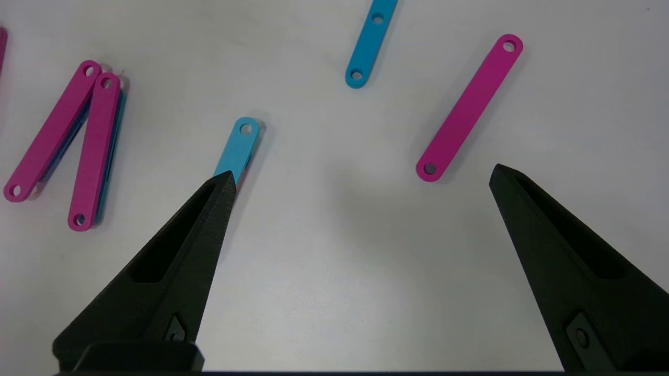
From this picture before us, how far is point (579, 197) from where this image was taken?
0.246m

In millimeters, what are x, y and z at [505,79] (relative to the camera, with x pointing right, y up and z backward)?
(130, 88, -262)

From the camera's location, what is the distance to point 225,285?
257 millimetres

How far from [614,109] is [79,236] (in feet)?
1.402

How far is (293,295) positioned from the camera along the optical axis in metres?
0.252

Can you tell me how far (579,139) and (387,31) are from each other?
169 mm

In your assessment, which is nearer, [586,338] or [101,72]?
[586,338]

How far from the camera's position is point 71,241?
0.890ft

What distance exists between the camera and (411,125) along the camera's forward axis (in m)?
0.263

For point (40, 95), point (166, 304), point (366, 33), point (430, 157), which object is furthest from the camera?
point (40, 95)

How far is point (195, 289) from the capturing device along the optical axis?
9.1 centimetres

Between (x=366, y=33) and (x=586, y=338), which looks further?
(x=366, y=33)

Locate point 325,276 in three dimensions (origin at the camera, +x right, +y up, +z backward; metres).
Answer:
(-0.009, -0.062, -0.252)

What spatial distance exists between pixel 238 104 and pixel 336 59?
88mm

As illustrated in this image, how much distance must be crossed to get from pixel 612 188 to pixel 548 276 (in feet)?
0.695

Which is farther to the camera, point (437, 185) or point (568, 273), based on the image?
point (437, 185)

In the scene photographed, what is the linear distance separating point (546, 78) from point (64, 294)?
413 mm

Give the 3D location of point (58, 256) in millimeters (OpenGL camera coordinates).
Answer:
(-224, -52, -270)

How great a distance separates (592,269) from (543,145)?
0.200m

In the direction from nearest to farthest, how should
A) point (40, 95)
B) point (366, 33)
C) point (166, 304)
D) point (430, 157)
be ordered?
point (166, 304) < point (430, 157) < point (366, 33) < point (40, 95)

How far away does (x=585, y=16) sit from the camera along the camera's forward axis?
0.264 m

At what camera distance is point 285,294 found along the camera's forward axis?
25.3 centimetres

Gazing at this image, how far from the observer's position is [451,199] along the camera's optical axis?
25.3 centimetres
